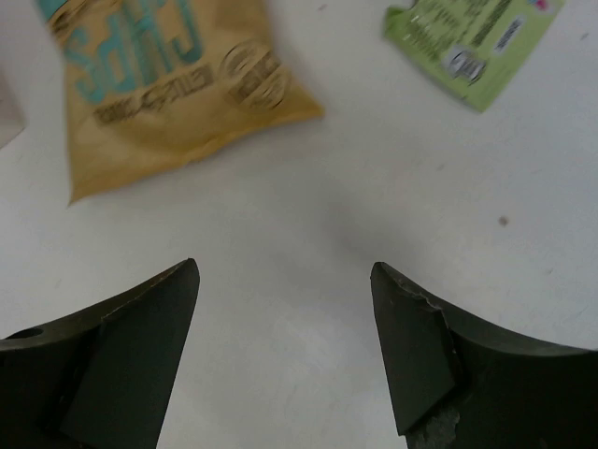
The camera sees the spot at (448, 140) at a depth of 10 in.
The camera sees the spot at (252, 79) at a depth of 9 in.
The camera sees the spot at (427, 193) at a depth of 10 in.
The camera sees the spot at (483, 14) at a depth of 10 in.
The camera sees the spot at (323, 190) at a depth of 11 in.
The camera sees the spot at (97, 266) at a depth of 13 in.
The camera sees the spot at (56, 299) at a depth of 13 in.
